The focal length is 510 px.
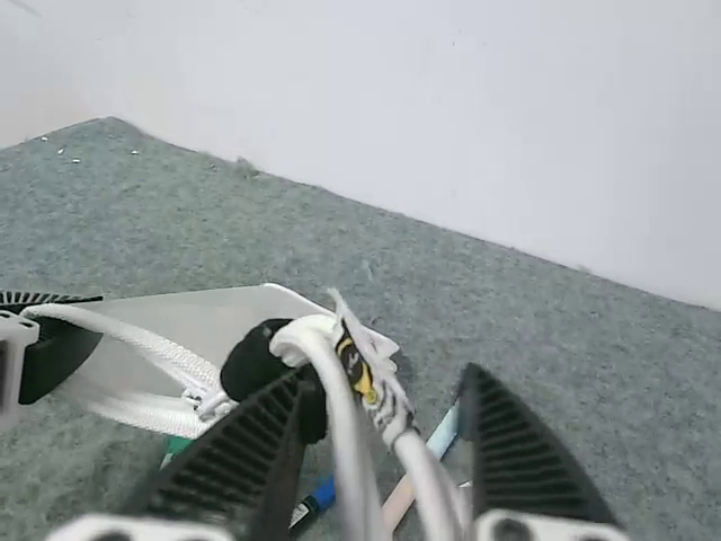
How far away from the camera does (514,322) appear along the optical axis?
51.3 cm

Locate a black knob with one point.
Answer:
(257, 363)

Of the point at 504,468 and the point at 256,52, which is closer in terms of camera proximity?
the point at 504,468

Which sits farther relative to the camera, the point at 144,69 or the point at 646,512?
the point at 144,69

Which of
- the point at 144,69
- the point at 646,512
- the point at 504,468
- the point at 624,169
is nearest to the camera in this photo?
the point at 504,468

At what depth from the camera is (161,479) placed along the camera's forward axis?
0.273 ft

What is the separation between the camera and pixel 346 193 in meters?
0.719

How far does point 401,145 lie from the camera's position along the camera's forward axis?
63.3 cm

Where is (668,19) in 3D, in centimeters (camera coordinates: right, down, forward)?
(26.0, -21.9, 44.2)

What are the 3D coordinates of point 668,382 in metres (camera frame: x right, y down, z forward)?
(0.269, 0.100, 0.460)

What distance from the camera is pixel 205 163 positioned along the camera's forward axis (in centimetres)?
74.1

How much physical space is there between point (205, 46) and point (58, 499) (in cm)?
56.6

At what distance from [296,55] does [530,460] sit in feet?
2.011

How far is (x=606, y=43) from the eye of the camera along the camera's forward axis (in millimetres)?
471

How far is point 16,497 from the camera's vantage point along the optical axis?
0.286 meters

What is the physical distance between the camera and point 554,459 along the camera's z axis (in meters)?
0.090

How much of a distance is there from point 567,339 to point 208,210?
0.447 meters

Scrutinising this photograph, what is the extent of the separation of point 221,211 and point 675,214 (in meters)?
0.523

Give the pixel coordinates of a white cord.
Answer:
[339,411]
